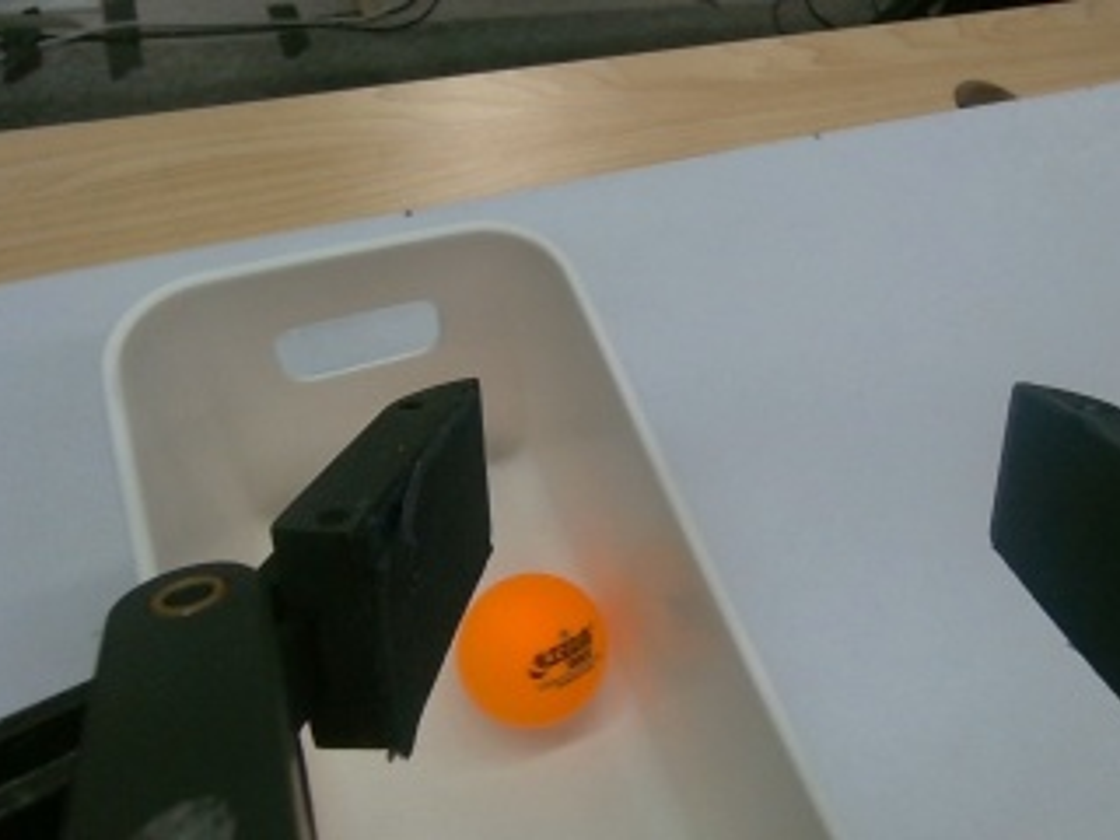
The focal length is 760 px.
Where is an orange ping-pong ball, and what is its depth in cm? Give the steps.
Location: (530, 645)
Endpoints: (532, 572), (532, 726)
Apparent size = 726 − 572 = 154 px
True size ≈ 4.1 cm
Distance = focal length × true size / apparent size = 760 × 4.1 / 154 = 20.2 cm
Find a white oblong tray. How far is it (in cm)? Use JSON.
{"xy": [187, 306], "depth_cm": 16.3}
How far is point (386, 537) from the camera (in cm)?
7.1
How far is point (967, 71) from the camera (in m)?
0.469
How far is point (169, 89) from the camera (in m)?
1.281
